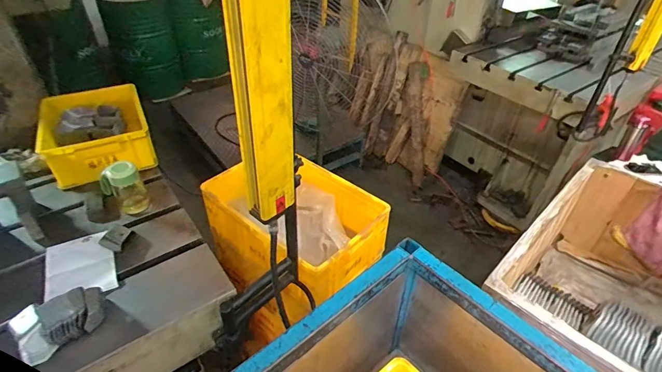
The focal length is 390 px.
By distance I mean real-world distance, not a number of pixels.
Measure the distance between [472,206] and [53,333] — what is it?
2506 mm

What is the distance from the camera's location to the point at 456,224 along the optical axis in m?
2.687

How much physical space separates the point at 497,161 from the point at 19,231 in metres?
2.600

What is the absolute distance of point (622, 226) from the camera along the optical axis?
202.1cm

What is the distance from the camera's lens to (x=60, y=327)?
0.694m

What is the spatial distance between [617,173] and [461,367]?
1594 millimetres

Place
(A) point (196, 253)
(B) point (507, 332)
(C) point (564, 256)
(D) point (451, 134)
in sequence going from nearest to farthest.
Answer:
(B) point (507, 332) < (A) point (196, 253) < (C) point (564, 256) < (D) point (451, 134)

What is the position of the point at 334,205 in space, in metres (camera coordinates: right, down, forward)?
(0.013, 0.066, 1.269)

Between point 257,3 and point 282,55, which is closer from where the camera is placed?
point 257,3

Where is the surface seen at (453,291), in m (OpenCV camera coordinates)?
(0.246, 0.213, 0.773)

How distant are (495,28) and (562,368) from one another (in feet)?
7.435

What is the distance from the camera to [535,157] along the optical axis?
237.9 cm

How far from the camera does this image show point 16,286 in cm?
79.1

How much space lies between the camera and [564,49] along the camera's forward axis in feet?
7.546

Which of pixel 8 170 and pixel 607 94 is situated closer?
pixel 8 170

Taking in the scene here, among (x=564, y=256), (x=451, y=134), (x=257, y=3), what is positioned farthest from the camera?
(x=451, y=134)

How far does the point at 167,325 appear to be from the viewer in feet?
2.494

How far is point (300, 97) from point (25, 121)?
110.4 centimetres

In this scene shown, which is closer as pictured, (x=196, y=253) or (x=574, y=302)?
(x=196, y=253)

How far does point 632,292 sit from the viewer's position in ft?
6.882

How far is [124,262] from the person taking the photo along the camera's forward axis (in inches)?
33.75

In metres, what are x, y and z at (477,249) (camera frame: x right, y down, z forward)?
(0.968, 0.420, 2.544)

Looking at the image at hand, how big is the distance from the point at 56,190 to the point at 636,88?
2.676 m
